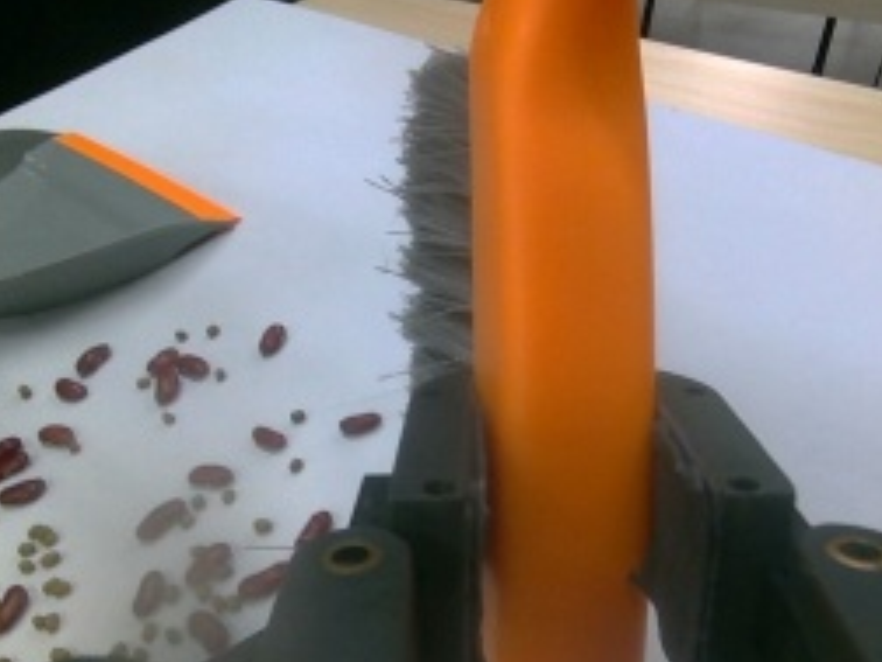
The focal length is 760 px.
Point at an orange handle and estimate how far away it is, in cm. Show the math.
Pixel: (565, 288)
Endpoints: (481, 388), (652, 388)
Size in the image = 652 - 481 = 171 px
Real size ~ 2.0 cm
Depth = focal length * real size / size in the image = 760 * 2.0 / 171 = 8.9 cm
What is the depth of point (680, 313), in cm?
29.1
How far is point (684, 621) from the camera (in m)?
0.080
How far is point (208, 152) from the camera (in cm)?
43.1
